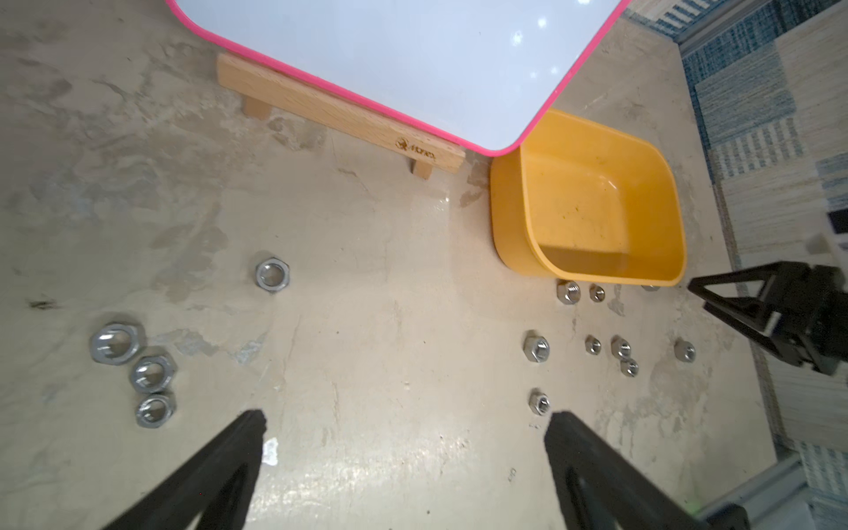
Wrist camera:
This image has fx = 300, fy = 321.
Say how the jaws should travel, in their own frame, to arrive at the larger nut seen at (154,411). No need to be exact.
left by 7 in / down by 3 in / forward by 3 in
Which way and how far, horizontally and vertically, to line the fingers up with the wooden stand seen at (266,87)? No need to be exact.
left by 4 in / up by 4 in
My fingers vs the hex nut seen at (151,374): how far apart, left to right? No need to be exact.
left by 7 in
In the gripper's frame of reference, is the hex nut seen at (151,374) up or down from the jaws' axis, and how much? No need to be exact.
down by 3 in
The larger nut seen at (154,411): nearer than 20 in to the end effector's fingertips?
yes
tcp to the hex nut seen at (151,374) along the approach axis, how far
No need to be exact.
~3 in
